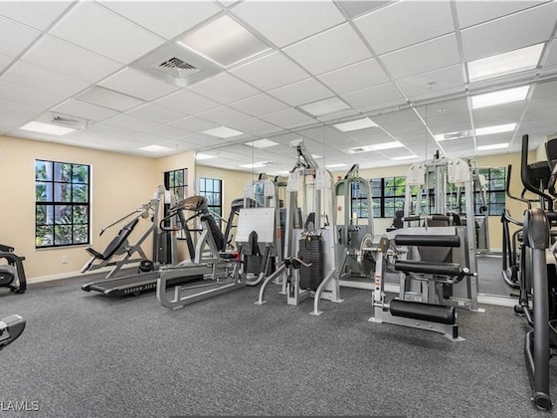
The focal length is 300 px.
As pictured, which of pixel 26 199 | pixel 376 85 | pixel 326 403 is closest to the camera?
pixel 326 403

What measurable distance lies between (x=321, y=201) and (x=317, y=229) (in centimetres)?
57

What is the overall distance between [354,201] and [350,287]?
157 centimetres

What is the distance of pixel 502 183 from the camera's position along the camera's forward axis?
20.3 feet

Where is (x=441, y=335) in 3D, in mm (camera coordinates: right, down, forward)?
(1612, 1253, 2906)

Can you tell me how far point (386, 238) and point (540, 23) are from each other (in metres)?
2.28

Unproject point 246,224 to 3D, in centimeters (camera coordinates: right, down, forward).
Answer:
(-51, 25, 486)

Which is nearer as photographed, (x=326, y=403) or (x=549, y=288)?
(x=326, y=403)

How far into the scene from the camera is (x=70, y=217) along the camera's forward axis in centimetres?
667

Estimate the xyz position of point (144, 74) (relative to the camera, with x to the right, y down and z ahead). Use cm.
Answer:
(-150, -152, 344)

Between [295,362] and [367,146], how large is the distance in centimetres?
505

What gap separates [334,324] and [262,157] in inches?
182

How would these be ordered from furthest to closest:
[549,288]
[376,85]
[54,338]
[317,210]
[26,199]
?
[26,199], [317,210], [376,85], [54,338], [549,288]

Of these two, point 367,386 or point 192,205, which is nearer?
point 367,386

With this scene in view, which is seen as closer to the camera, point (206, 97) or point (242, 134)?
point (206, 97)

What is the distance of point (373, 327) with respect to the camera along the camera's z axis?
318 centimetres

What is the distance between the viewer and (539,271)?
1.84 meters

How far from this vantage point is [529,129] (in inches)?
205

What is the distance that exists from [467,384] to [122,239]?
5321 millimetres

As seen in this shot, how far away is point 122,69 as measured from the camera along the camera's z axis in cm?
332

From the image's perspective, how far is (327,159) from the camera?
23.3 ft

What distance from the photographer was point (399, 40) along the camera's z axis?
2742 mm

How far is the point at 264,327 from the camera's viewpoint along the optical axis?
326 centimetres
